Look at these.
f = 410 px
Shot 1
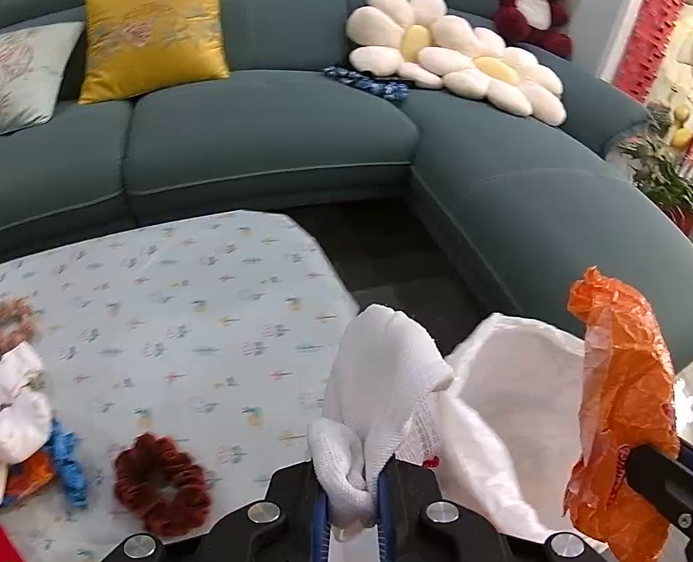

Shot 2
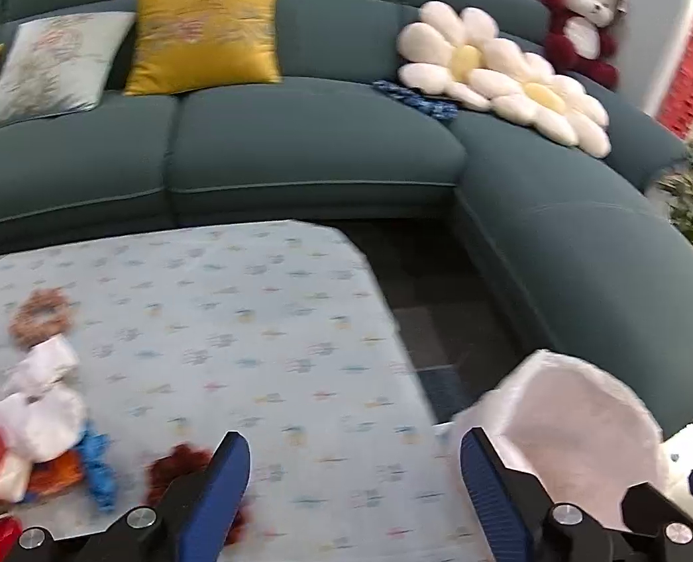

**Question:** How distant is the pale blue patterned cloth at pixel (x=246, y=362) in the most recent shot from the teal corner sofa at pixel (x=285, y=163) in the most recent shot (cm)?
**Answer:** about 58 cm

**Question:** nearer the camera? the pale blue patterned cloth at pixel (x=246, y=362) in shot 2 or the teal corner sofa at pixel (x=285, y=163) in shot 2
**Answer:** the pale blue patterned cloth

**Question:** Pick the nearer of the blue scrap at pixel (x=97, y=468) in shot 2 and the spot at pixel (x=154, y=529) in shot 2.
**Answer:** the spot at pixel (x=154, y=529) in shot 2

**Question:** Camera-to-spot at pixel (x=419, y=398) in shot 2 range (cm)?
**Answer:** about 36 cm

